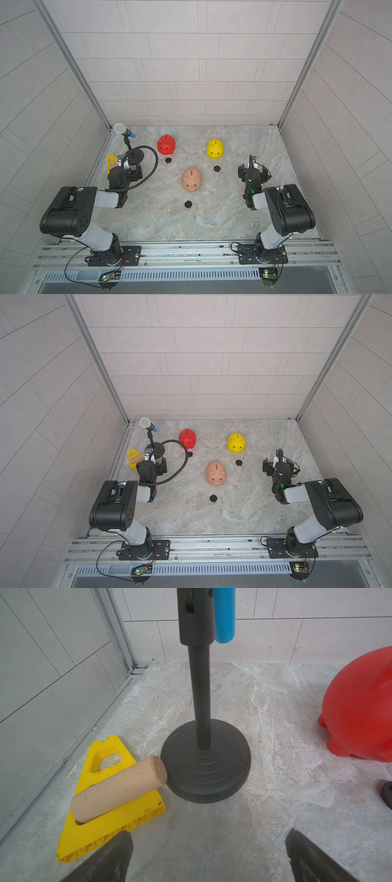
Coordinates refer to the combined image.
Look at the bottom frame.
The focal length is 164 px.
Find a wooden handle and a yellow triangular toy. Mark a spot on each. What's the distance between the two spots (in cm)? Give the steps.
Wooden handle: at (119, 789), depth ≈ 14.9 cm
Yellow triangular toy: at (109, 822), depth ≈ 15.1 cm
Difference in the image plane ≈ 3.1 cm
Depth difference = 15.1 - 14.9 = 0.2 cm
Straight-line distance = √(difference in the image plane² + depth difference²) = √(3.1² + 0.2²) = 3.1 cm
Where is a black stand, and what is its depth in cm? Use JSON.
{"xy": [210, 776], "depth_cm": 17.4}
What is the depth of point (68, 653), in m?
0.27
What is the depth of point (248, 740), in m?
0.22
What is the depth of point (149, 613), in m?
0.35
